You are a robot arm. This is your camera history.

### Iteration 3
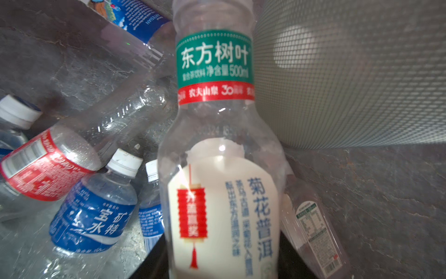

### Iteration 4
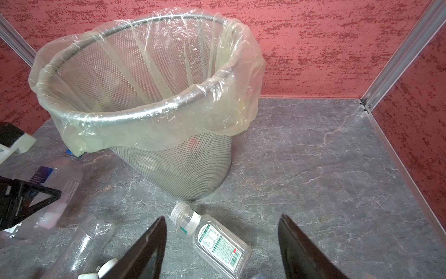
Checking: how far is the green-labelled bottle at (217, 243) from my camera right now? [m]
around 0.264 meters
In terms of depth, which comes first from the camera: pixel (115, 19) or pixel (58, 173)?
pixel (58, 173)
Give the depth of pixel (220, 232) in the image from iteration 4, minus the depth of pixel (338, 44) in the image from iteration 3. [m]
0.175 meters
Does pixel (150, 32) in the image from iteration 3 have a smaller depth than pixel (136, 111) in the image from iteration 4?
no
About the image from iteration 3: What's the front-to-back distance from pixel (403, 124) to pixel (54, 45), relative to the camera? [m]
around 0.118 meters
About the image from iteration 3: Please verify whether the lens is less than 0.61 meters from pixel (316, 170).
yes
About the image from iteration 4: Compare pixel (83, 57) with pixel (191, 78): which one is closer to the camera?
pixel (83, 57)
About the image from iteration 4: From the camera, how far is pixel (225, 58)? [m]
around 0.258 meters
